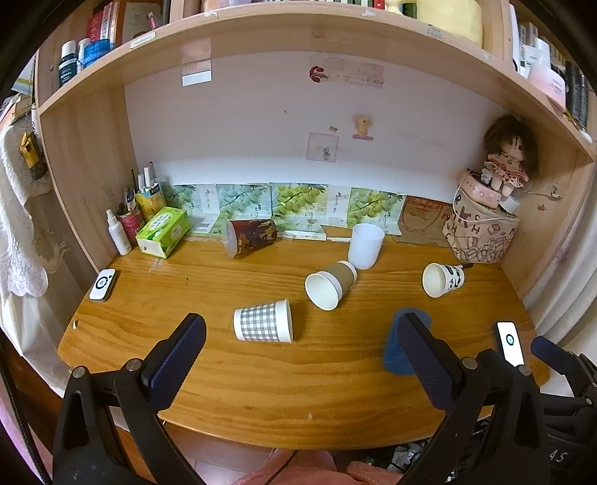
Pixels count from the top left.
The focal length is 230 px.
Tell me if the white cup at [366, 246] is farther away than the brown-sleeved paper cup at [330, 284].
Yes

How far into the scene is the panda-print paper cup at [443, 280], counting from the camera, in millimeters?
The camera is 396 mm from the panda-print paper cup at [443, 280].

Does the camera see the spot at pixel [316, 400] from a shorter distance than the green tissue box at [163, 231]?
Yes

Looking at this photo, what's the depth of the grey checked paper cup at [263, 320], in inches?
About 12.8 in.

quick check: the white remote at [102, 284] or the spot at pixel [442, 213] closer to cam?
The nearer one is the white remote at [102, 284].

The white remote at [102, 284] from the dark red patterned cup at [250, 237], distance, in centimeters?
Around 39.3 cm, point to point.

